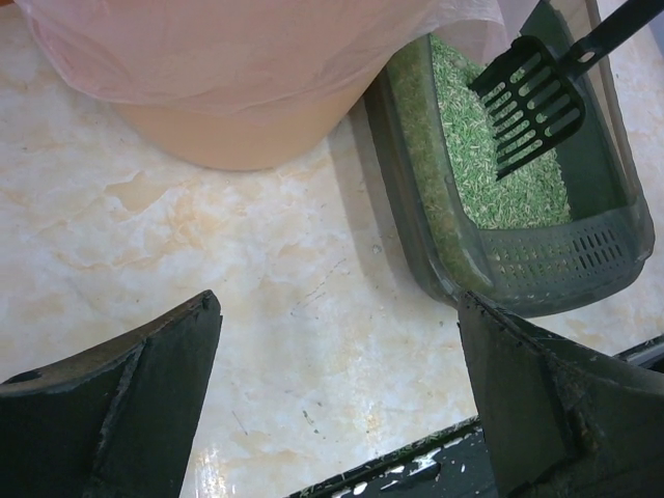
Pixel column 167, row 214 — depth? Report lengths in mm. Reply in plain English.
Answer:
The range from the camera to pixel column 167, row 214 is 309 millimeters.
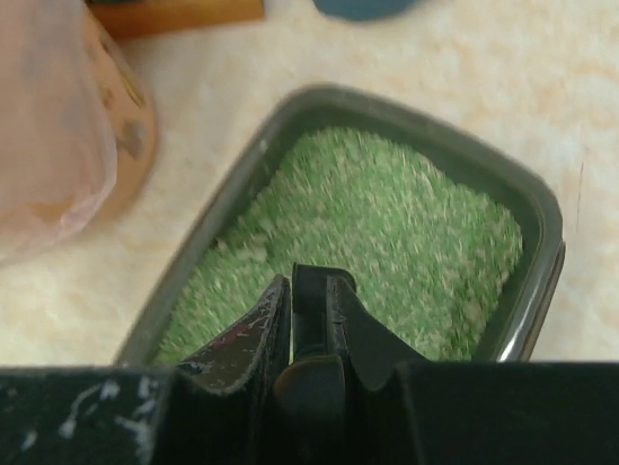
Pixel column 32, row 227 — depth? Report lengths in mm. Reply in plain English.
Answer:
The range from the camera to pixel column 32, row 227 is 310 millimeters.
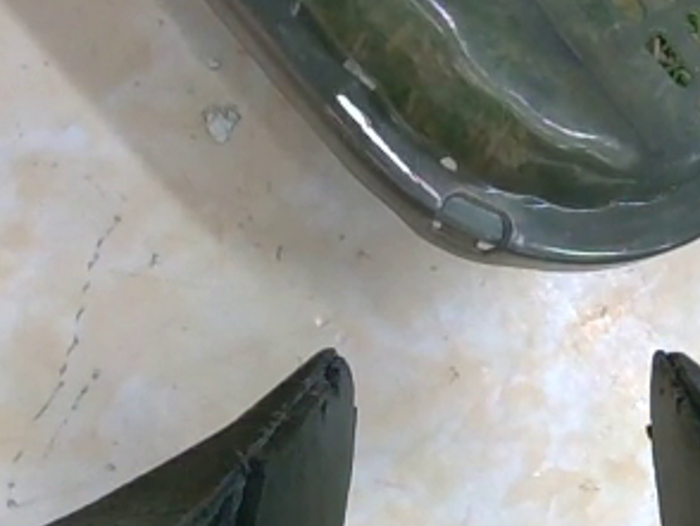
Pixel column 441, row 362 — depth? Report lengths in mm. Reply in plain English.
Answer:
The range from the camera to pixel column 441, row 362 is 237 millimeters.
